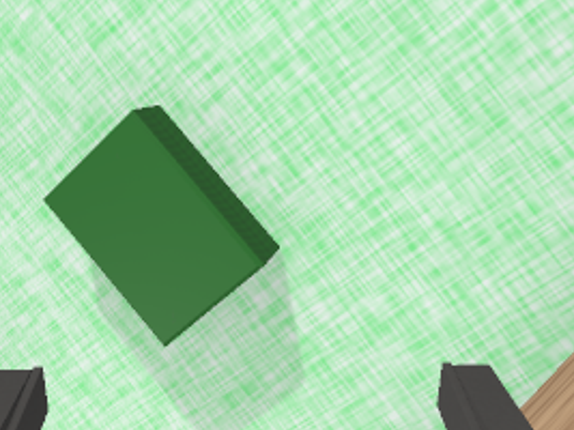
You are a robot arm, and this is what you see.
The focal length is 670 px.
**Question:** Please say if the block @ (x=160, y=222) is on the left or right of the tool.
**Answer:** Left.

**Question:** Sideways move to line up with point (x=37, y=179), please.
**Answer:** Left 7.8 cm.

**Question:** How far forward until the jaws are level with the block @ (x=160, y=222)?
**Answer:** 10.1 cm.

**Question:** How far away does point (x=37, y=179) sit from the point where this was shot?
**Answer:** 25.3 cm.

